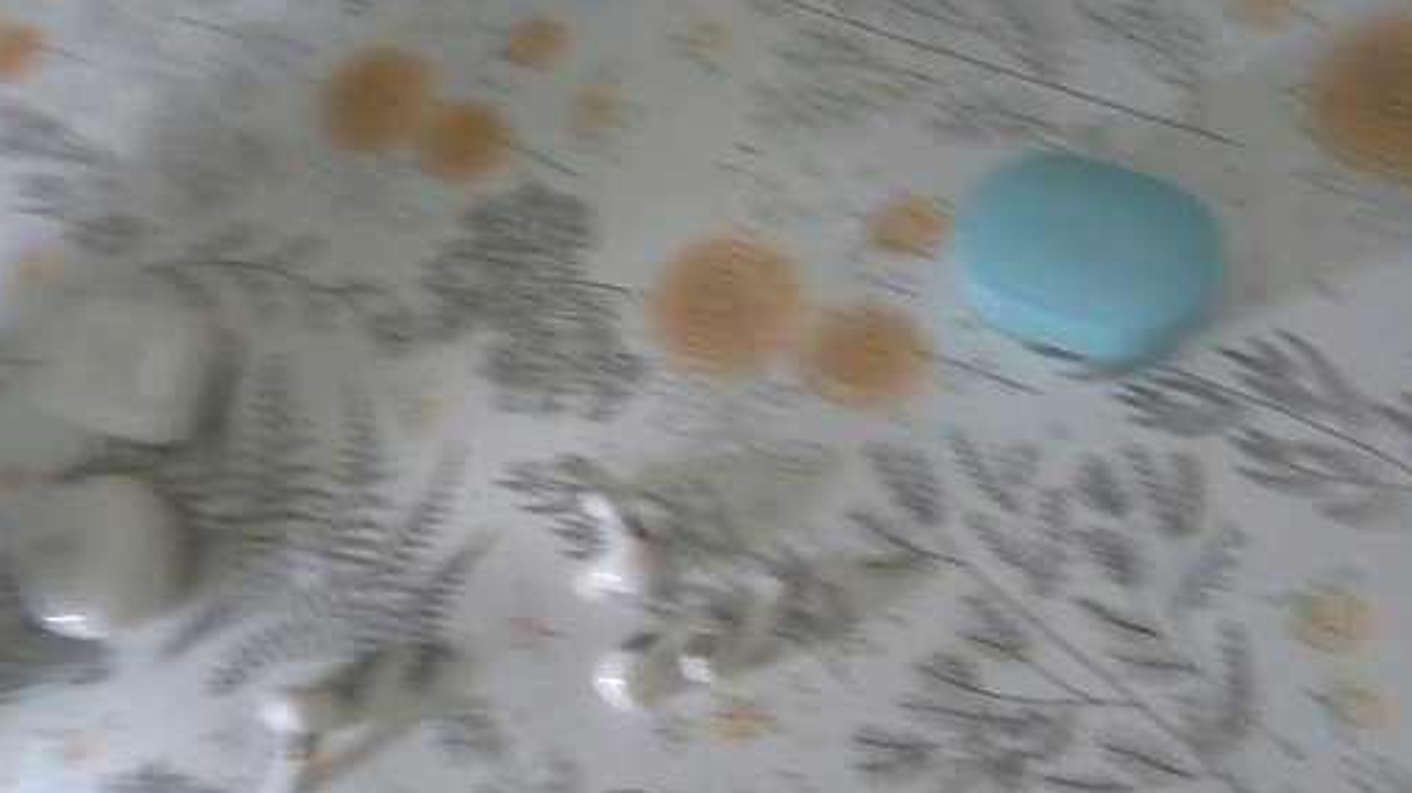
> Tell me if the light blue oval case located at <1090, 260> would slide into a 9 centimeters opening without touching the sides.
Yes
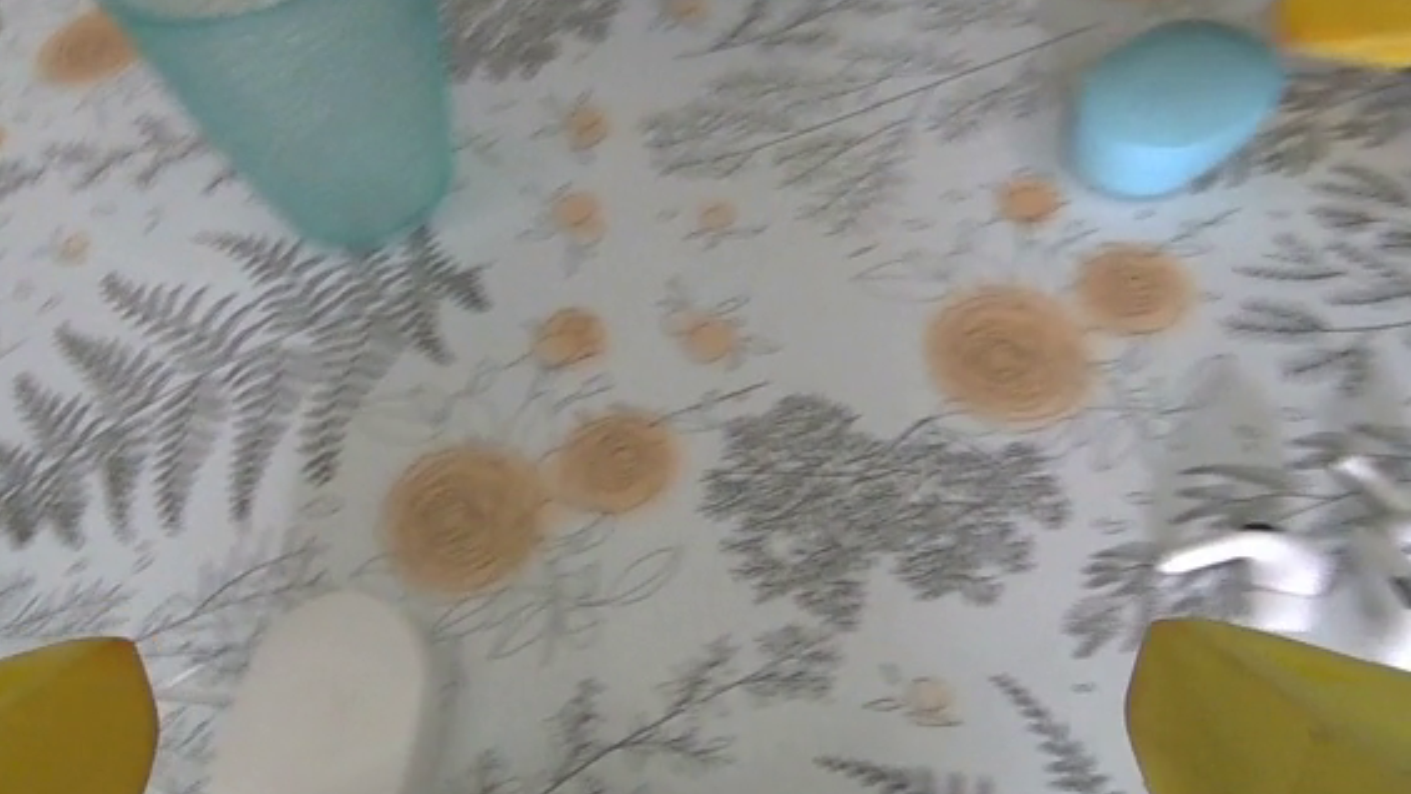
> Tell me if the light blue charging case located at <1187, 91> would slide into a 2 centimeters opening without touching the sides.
No
